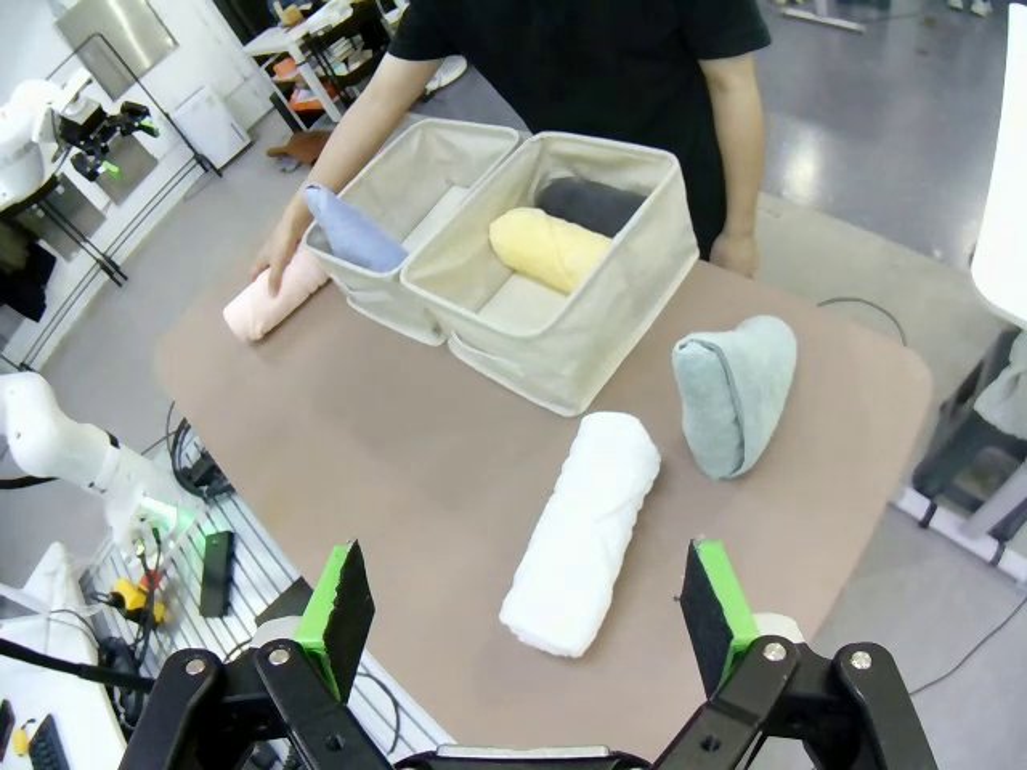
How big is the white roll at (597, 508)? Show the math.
Actual span ≈ 21.7 cm
Edge pixels: (537, 646), (636, 420)
Span in the image = √((636 - 537)² + (646 - 420)²) = 247 px
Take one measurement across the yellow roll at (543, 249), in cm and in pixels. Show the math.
Actual span ≈ 7.8 cm
Edge pixels: (533, 276), (557, 218)
Span in the image = √((557 - 533)² + (276 - 218)²) = 63 px
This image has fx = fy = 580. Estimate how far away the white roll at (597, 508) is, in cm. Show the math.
Distance from the camera = focal length × actual span / span in the image = 580 × 21.7 / 247 = 51.0 cm
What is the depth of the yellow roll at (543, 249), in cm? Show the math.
Distance from the camera = focal length × actual span / span in the image = 580 × 7.8 / 63 = 71.8 cm
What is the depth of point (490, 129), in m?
0.75
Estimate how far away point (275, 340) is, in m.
0.89
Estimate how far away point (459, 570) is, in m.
0.58
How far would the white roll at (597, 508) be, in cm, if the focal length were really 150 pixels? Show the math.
Distance from the camera = focal length × actual span / span in the image = 150 × 21.7 / 247 = 13.2 cm
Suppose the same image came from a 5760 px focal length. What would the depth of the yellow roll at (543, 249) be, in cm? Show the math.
Distance from the camera = focal length × actual span / span in the image = 5760 × 7.8 / 63 = 713.1 cm
